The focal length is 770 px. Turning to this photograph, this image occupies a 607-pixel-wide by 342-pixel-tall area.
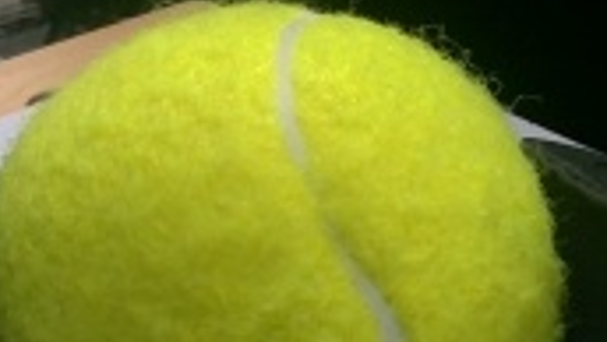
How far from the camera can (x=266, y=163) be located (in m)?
0.076

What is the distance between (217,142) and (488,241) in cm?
3.1

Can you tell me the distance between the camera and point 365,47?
0.287 ft

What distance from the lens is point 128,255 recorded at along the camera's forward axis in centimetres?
7.6

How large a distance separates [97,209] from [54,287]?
0.010m

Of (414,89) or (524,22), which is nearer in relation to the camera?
(414,89)

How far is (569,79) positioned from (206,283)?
1156 millimetres

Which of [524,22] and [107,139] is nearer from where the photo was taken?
[107,139]

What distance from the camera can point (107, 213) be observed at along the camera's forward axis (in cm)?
7.7

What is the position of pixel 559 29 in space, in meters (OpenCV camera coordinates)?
(0.354, -0.194, 1.160)

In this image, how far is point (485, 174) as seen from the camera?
0.087 metres

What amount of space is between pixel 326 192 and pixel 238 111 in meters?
0.012

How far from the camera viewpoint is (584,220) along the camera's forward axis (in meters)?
0.099

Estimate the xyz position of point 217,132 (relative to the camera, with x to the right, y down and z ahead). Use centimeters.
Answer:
(-0.9, -0.4, 7.7)

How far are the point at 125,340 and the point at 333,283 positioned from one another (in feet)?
0.072

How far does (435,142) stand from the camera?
0.274 ft

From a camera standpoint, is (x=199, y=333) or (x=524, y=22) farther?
(x=524, y=22)

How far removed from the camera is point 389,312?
76 mm

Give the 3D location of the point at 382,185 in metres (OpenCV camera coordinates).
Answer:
(0.008, 0.002, 0.078)

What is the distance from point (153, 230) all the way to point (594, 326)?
5.6 centimetres

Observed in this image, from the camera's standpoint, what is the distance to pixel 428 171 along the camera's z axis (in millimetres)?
81
